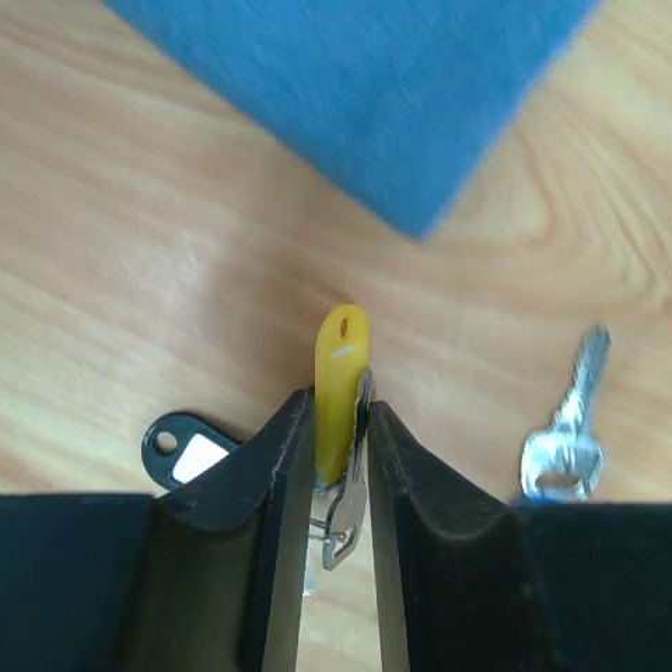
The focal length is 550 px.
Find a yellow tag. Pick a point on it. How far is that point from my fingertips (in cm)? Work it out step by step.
Where the fingertips would meet: pixel (337, 409), depth ≈ 14.9 cm
Yellow tag: pixel (342, 342), depth ≈ 13.6 cm
Ahead = object depth - fingertip depth = 13.6 - 14.9 = -1.3 cm
Right of the fingertips ≈ 0.1 cm
Down from the fingertips ≈ -1.8 cm
Distance = √(ahead² + right² + down²) = √((-1.3)² + 0.1² + (-1.8)²) = 2.2 cm
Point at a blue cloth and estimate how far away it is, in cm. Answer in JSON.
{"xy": [392, 94], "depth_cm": 11.8}
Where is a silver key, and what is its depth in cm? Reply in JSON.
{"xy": [563, 458], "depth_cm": 16.4}
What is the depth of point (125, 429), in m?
0.148
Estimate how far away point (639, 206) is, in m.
0.151
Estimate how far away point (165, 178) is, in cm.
13.5
